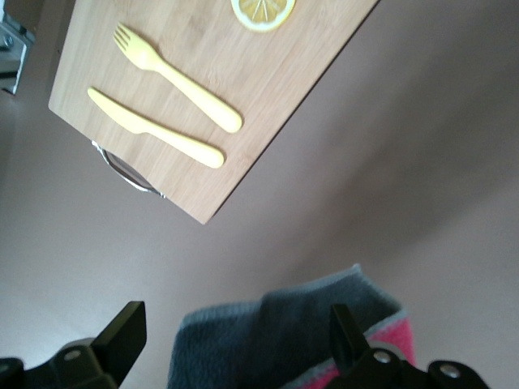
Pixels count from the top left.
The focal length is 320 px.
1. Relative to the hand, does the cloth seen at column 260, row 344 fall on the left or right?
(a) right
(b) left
(a)
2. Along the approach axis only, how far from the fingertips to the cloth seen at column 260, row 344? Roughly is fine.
1 centimetre.
